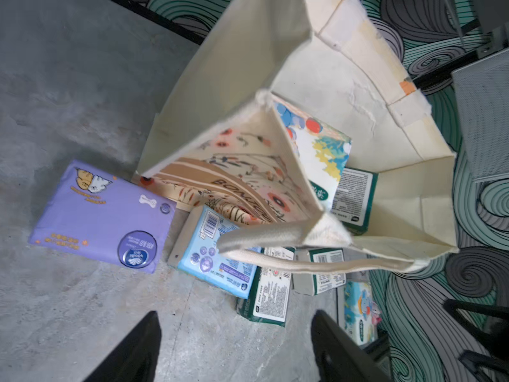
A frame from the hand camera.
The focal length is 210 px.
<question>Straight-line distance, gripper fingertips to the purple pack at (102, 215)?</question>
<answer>230 mm</answer>
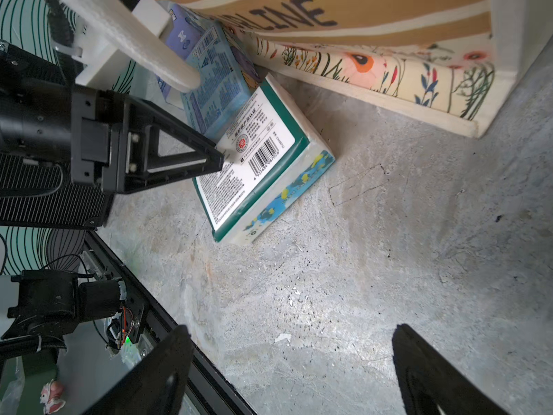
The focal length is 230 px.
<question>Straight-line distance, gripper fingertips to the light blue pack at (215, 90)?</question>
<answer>268 mm</answer>
